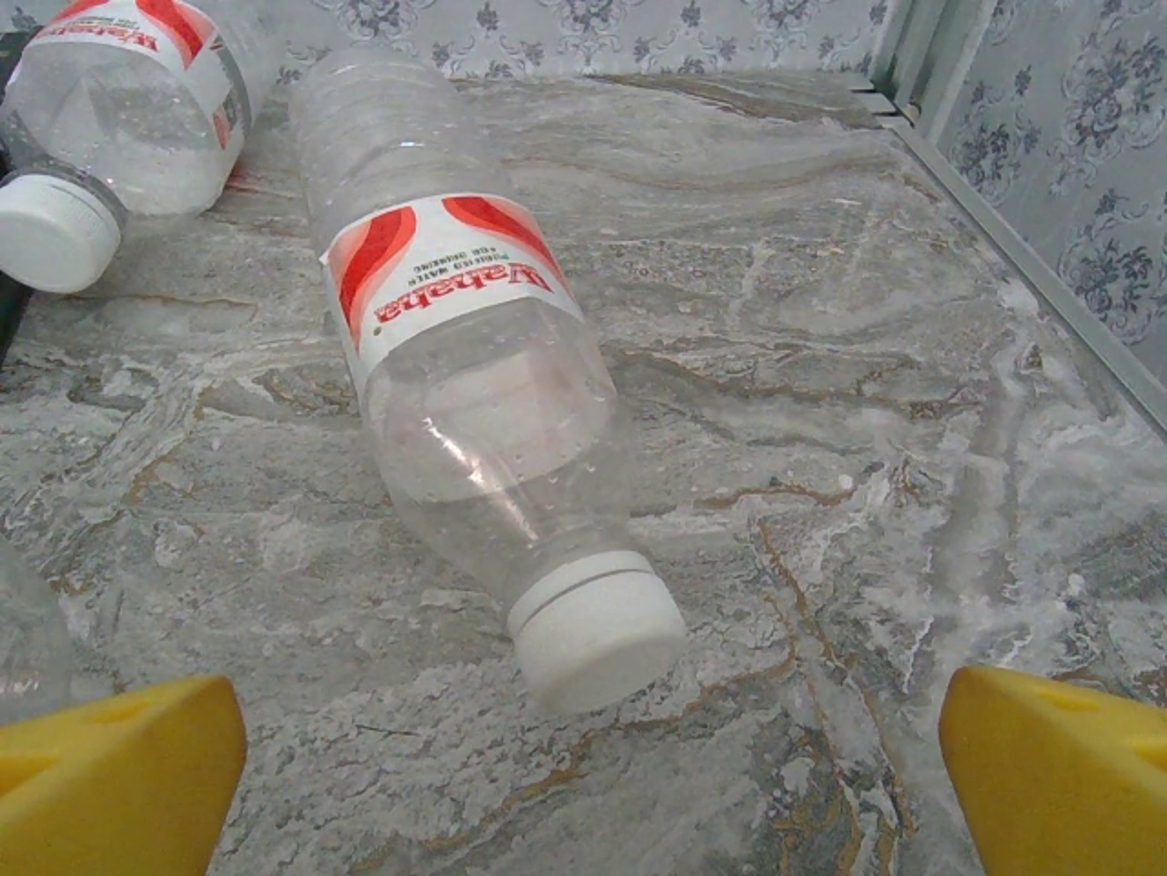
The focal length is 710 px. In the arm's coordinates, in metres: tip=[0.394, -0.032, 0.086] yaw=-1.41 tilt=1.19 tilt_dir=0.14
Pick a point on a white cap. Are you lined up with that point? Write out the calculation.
White cap: at (597, 628)
Going straight down, the gripper lands at: (582, 844)
Offset right in the picture: about 0.002 m
Offset up in the picture: about 0.024 m
Picture right, in the arm's axes = (cos(yaw), sin(yaw)) = (cos(-1.41), sin(-1.41)) = (0.160, -0.987)
Picture up, in the arm's axes = (-sin(yaw), cos(yaw)) = (0.987, 0.160)
Move = offset right * picture right + offset up * picture up = 0.002 * (0.160, -0.987) + 0.024 * (0.987, 0.160) = (0.024, 0.002) m
New position = tip + move = (0.394, -0.032) + (0.024, 0.002) = (0.418, -0.030) m
Length of the move = sqrt(0.024^2 + 0.002^2) = 0.024 m
Lined up (within 0.02 m)? 0.024 >= 0.02, so no
